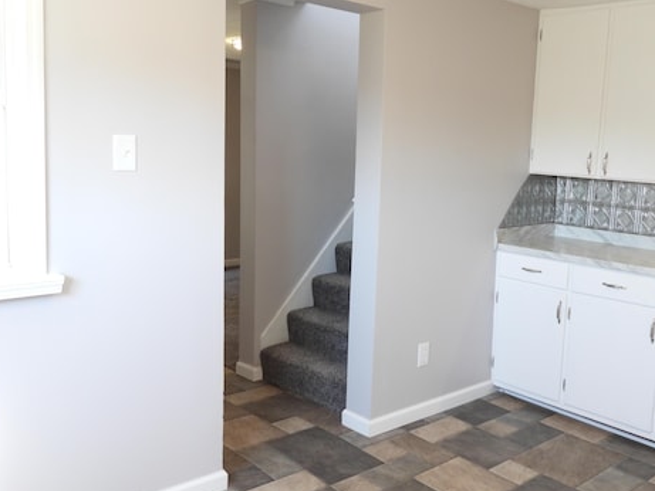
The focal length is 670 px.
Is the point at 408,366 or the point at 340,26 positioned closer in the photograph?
the point at 408,366

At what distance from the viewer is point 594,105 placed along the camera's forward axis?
3609mm

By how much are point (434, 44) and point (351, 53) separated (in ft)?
3.29

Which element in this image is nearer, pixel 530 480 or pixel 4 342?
pixel 4 342

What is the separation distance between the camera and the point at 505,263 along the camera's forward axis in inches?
149

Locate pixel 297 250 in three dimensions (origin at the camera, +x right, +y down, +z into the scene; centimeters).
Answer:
(-18, 3, 410)

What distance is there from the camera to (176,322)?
2.59 m

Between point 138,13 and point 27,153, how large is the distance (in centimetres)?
61

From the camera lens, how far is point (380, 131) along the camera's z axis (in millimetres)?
3137

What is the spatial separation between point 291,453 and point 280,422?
35 cm

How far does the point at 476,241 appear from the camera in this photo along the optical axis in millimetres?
3696

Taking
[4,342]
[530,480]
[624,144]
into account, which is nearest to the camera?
[4,342]

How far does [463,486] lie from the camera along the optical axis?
115 inches

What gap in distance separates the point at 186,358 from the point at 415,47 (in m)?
1.78

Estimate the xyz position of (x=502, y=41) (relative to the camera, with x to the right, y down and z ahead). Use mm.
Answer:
(949, -1107, 3593)

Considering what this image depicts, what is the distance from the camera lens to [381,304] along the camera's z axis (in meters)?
3.29

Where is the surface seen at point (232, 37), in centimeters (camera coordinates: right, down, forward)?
(-78, -170, 548)

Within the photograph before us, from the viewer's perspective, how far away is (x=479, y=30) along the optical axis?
3461mm

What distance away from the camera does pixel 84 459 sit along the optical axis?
7.97ft

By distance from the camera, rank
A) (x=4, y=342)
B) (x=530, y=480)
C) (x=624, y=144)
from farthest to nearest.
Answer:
(x=624, y=144), (x=530, y=480), (x=4, y=342)

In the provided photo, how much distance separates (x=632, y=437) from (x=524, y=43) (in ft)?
7.15

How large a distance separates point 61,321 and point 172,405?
22.3 inches

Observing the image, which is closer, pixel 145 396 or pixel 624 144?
pixel 145 396
